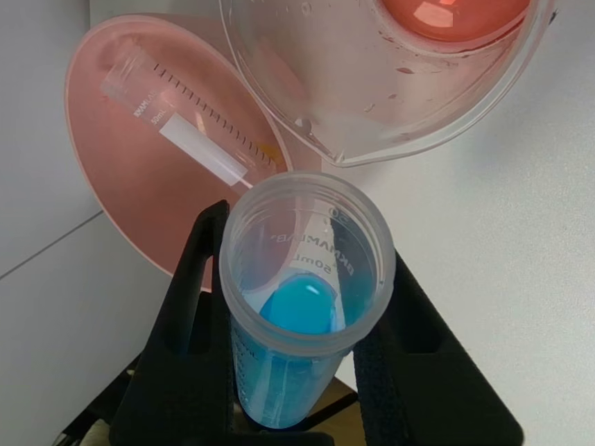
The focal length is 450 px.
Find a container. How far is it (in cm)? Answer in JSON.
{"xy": [385, 76], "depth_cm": 16.6}
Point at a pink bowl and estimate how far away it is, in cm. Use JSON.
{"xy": [136, 193], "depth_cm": 28.7}
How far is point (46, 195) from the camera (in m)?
0.365
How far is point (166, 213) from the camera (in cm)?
29.1
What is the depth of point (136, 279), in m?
0.595
